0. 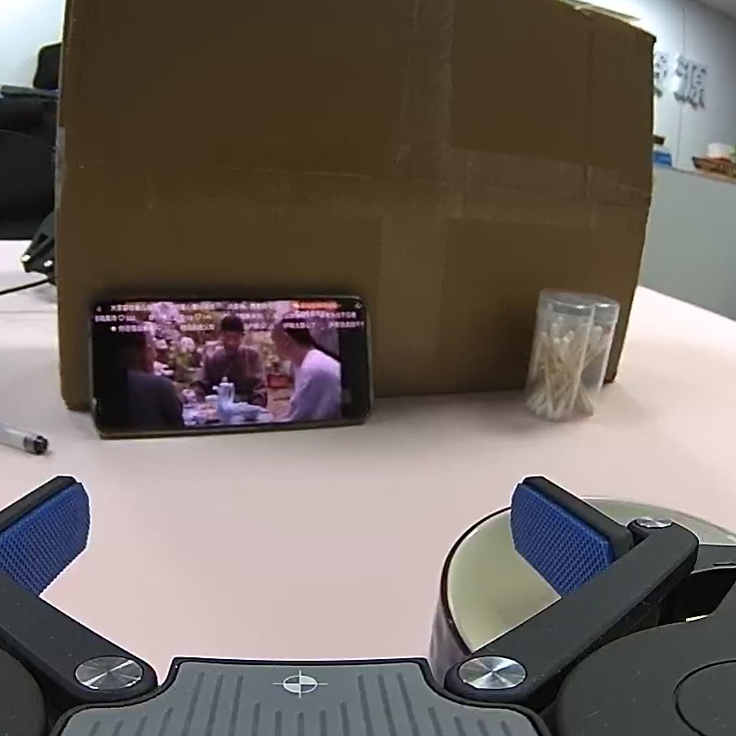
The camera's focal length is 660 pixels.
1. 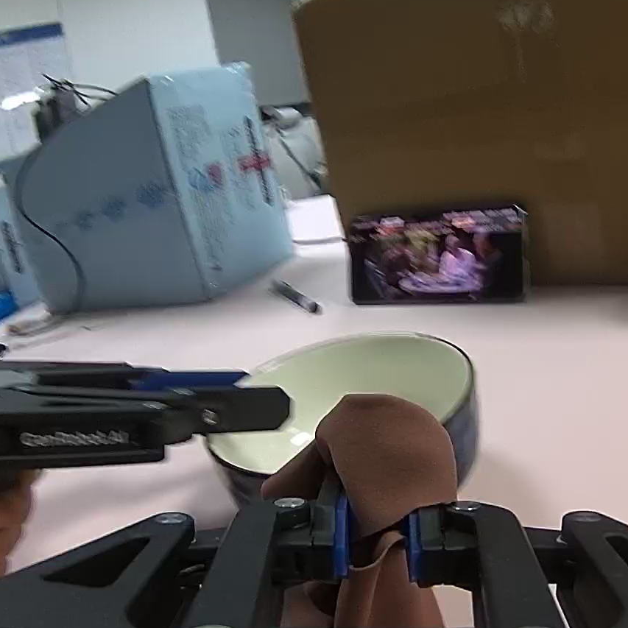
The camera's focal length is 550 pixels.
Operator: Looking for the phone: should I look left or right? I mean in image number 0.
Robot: left
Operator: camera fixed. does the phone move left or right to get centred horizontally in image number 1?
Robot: left
